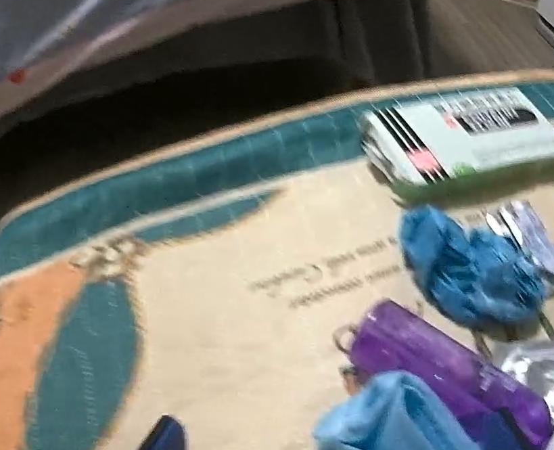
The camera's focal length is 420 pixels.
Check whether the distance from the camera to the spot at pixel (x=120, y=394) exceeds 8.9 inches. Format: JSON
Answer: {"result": false}
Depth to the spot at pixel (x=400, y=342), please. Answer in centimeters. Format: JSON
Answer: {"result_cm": 15.5}
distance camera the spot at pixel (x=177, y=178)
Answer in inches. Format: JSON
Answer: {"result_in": 9.9}
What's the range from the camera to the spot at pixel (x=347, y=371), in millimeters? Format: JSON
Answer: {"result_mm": 175}
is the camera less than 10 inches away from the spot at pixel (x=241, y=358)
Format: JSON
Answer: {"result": true}
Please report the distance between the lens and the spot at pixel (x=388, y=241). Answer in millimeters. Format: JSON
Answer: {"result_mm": 216}
